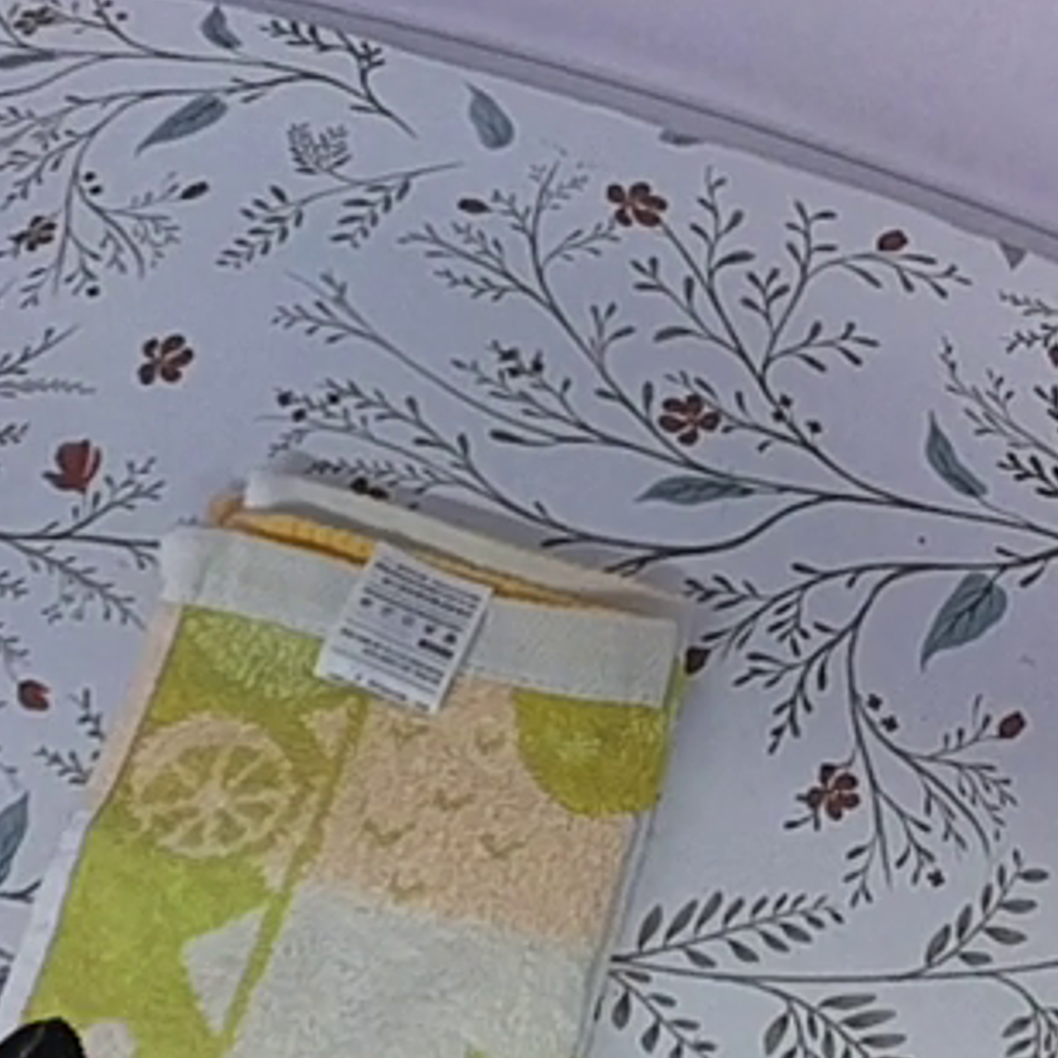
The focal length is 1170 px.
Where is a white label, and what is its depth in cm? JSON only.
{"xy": [403, 637], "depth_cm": 26.6}
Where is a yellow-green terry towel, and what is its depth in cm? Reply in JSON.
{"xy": [328, 915], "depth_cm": 24.0}
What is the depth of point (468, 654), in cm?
26.6
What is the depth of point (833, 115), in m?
0.367
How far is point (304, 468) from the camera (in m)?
0.302
